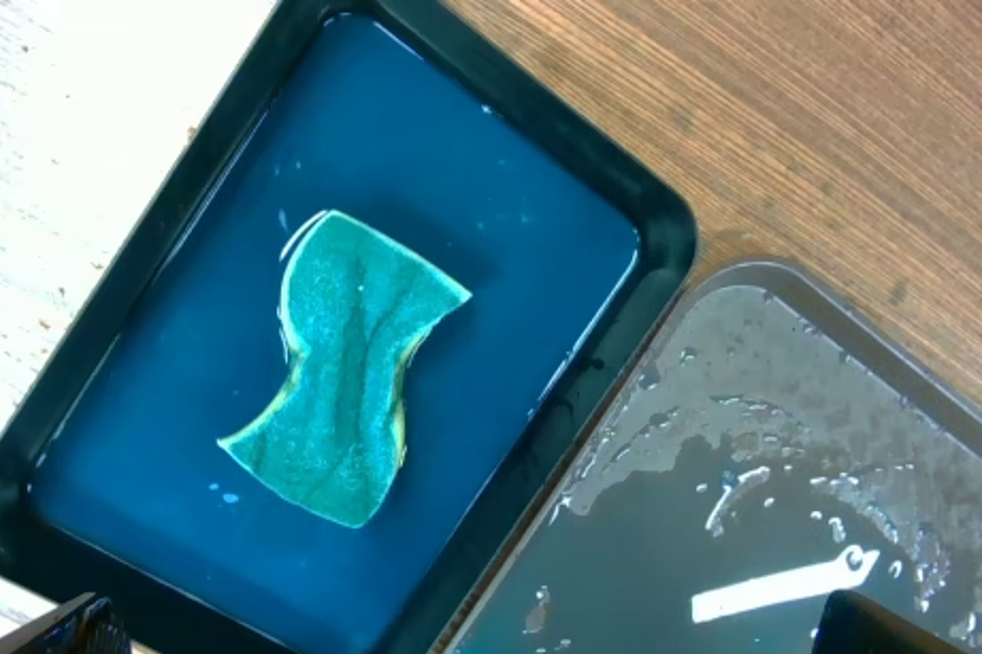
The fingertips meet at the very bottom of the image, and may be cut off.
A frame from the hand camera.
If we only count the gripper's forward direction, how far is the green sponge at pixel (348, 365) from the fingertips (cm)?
17.9 cm
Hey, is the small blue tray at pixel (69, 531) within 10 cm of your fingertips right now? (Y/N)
N
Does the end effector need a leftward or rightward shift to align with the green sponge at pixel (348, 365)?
left
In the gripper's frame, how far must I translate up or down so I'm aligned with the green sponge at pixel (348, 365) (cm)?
4.1 cm down
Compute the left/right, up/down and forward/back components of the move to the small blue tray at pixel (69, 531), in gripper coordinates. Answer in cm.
17.1 cm to the left, 11.2 cm down, 16.4 cm forward
